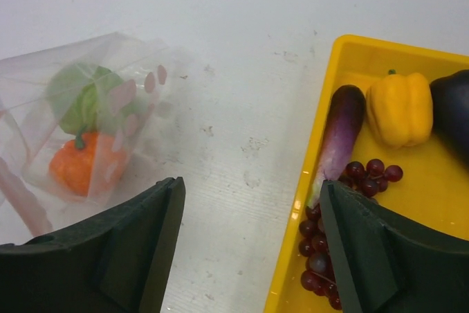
Suppose the yellow pepper at pixel column 398, row 101 and a cup placed at the exact middle of the image trade positions. Which way does the cup travel, left or right?
Right.

Relative to the gripper, which way, right or left in the camera view, is the slim purple eggplant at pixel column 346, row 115's sideways misalignment?
Right.

If a tool sits on the right side of the slim purple eggplant in the camera's view and pushes it sideways, will the slim purple eggplant move away from the gripper?
No.

